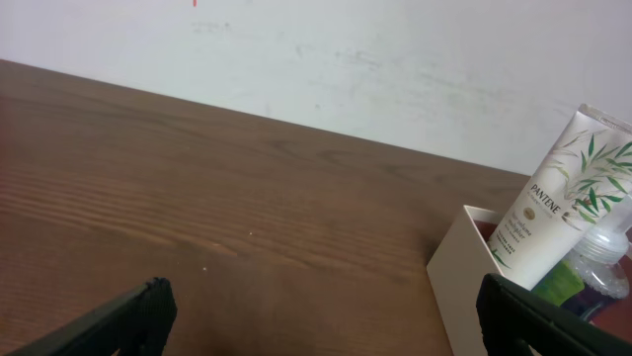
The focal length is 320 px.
Q1. Are my fingertips within 100 mm of the green soap packet at (560, 285)? Write 1 for yes and 0 for no.
A1. 0

Q2. How much more must the gripper move forward for its fingers to be level with the bottle at (585, 283)? Roughly is fine.
A2. About 121 mm

Q3. Determine the axial distance between the fingertips and the tube at (580, 182). Roughly is fine.
A3. About 132 mm

Q4. From the wrist camera, does the tube at (580, 182) show up left or right of the gripper?
A4. Right

Q5. What direction, left or right, puts the gripper in line with the bottle at (585, 283)?
A5. Right

